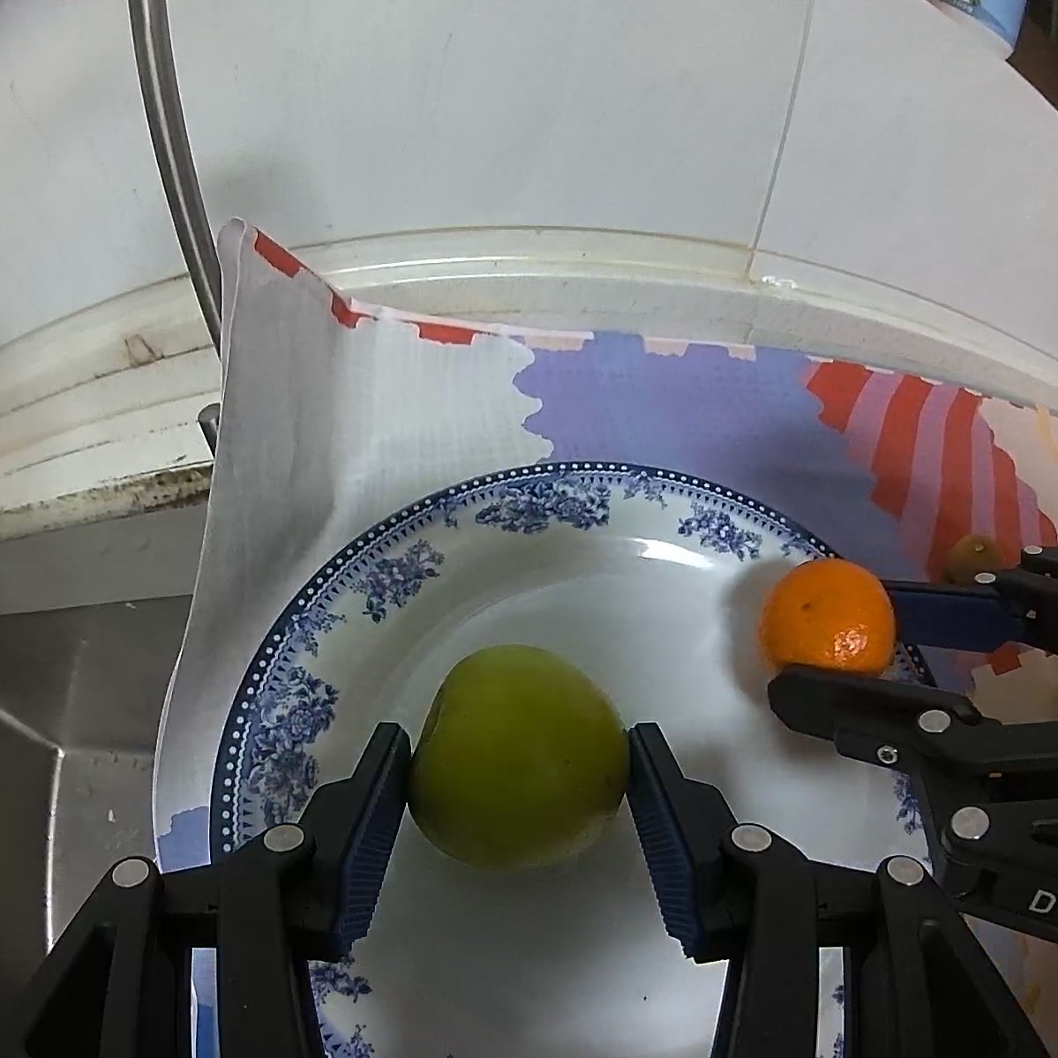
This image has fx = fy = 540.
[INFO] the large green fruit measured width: 4 centimetres
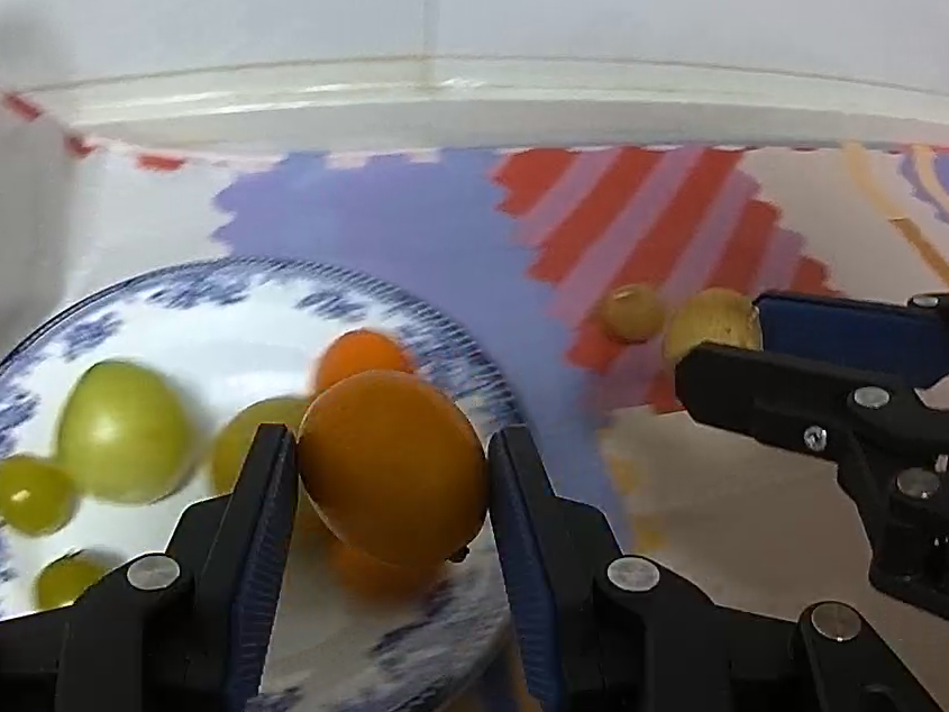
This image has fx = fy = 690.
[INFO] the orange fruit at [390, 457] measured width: 3 centimetres
